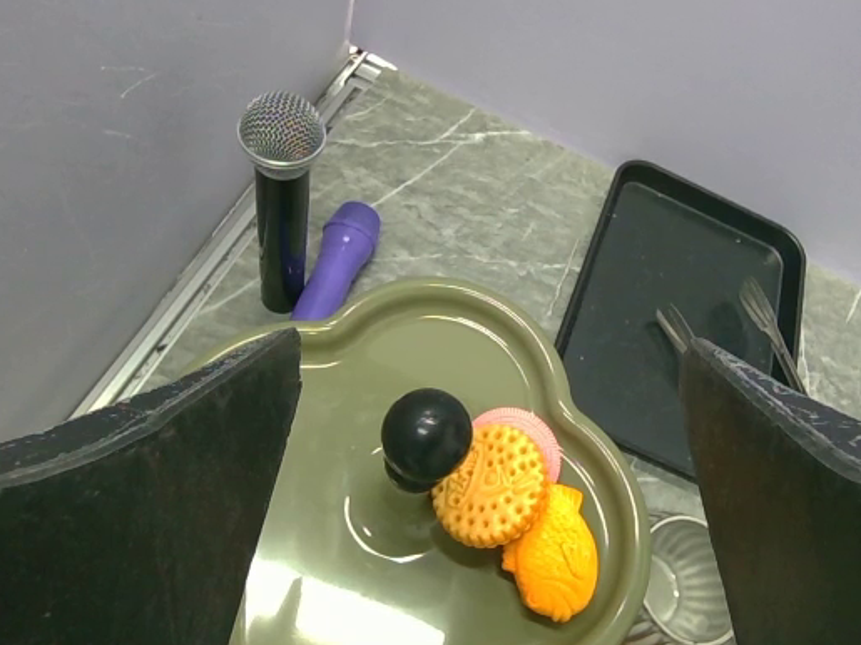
Query: If you had to point to where the microphone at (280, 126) isn't, would you point right or left of centre?
Result: Right
Query: Which has fewer pixel columns between it and the image's left edge: the microphone or the black knob?
Result: The microphone
Query: With y pointing up, when moving the mouse from the microphone to the pink biscuit at (507, 416), is the vertical offset positive or negative?
Result: Negative
Query: If the photo is rotated 90 degrees clockwise, which ends up farther left: the microphone or the orange fish pastry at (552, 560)?
Result: The orange fish pastry
